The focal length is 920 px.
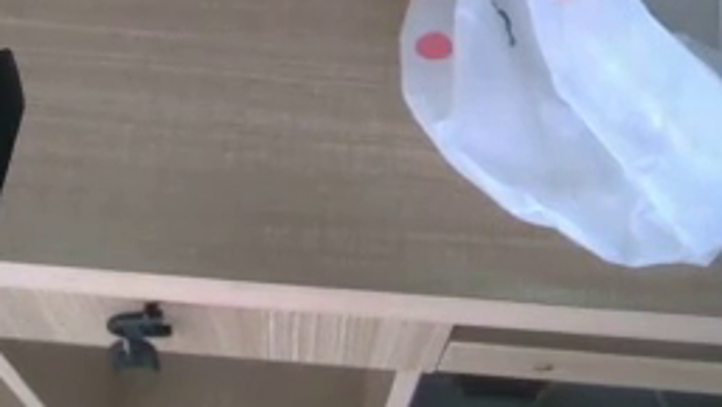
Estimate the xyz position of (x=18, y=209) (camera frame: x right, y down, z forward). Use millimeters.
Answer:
(-149, 3, 397)

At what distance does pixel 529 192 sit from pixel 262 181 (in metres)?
0.115

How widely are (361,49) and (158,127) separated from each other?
105mm

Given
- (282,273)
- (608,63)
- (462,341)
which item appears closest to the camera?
(608,63)

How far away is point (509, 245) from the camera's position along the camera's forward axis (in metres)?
0.407

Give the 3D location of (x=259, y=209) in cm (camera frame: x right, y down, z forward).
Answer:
(-4.5, 0.2, 40.5)

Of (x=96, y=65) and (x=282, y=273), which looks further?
(x=96, y=65)

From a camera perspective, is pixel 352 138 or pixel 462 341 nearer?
pixel 352 138

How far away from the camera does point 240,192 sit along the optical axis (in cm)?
40.8

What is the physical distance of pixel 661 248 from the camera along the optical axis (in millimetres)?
382

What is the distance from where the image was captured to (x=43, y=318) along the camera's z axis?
1.518ft

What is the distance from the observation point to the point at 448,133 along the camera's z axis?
0.383 metres

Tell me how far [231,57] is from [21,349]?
1.021 feet

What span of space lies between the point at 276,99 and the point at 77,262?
0.117 m

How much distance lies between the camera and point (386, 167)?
42.1 centimetres

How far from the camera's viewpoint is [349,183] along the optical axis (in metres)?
0.415

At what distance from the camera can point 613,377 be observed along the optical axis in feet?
1.744

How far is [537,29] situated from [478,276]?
10.4 centimetres

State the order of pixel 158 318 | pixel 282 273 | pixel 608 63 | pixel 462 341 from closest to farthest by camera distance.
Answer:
pixel 608 63, pixel 282 273, pixel 158 318, pixel 462 341

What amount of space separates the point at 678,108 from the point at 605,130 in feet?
0.108

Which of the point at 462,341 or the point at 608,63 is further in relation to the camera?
the point at 462,341

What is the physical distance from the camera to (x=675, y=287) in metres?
0.405

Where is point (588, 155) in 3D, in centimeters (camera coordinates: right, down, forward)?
(8.9, -2.0, 38.2)
